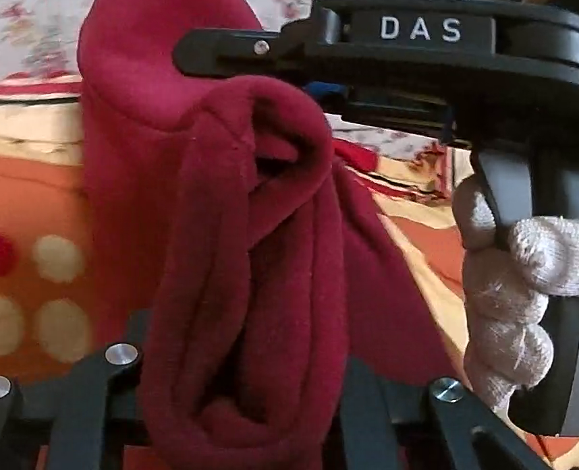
Question: The surface at <501, 11> or the surface at <528, 203>, which one's closer?
(1) the surface at <528, 203>
(2) the surface at <501, 11>
Answer: (2)

Question: How far is the surface at <261, 377> from where the picture was taken?
(1) 8 centimetres
(2) 5 centimetres
(3) 3 centimetres
(4) 14 centimetres
Answer: (1)

Question: How far is the surface at <410, 431> from me, looking through this camera?
(1) 5 centimetres
(2) 8 centimetres
Answer: (2)

Question: Under 30 centimetres from the camera, the surface at <29, 350>?
(1) Yes
(2) No
Answer: (1)

Question: Seen from the camera, which is farther off, the surface at <536, 187> or the surface at <71, 406>?
(1) the surface at <536, 187>
(2) the surface at <71, 406>
Answer: (1)

Question: Measure how far the surface at <261, 377> and the surface at <71, 406> are from each other.
(1) 2 centimetres
(2) 4 centimetres
Answer: (2)

